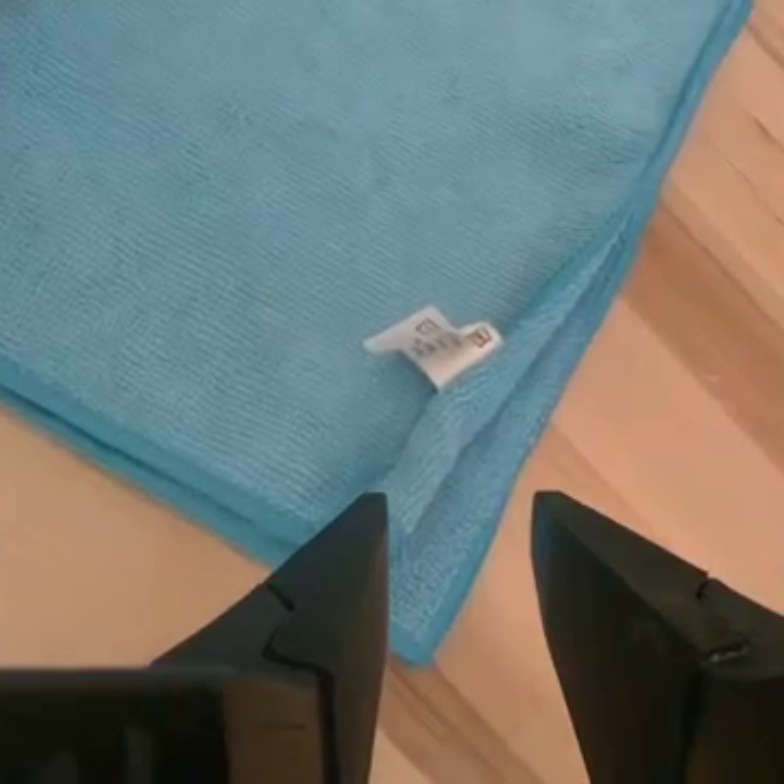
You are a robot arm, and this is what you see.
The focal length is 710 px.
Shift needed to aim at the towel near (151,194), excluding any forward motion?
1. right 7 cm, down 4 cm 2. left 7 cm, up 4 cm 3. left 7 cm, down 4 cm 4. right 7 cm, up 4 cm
2. left 7 cm, up 4 cm
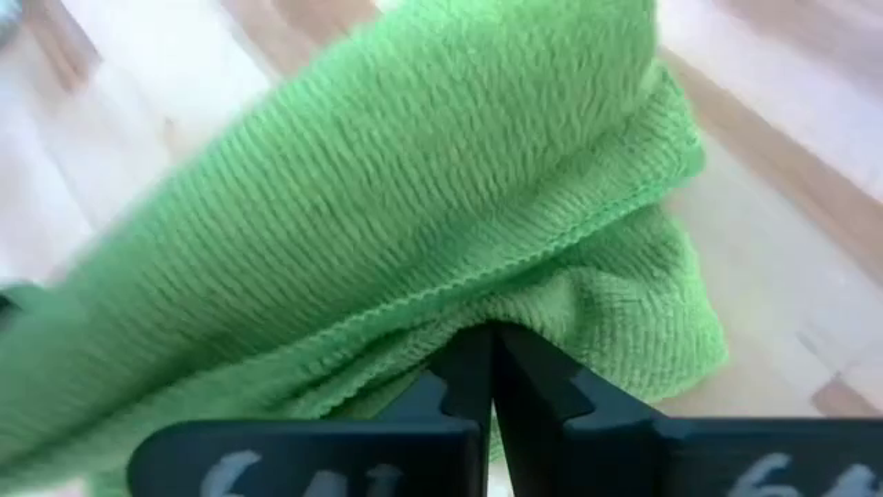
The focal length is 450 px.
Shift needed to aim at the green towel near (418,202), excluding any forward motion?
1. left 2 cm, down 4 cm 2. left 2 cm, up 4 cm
2. left 2 cm, up 4 cm
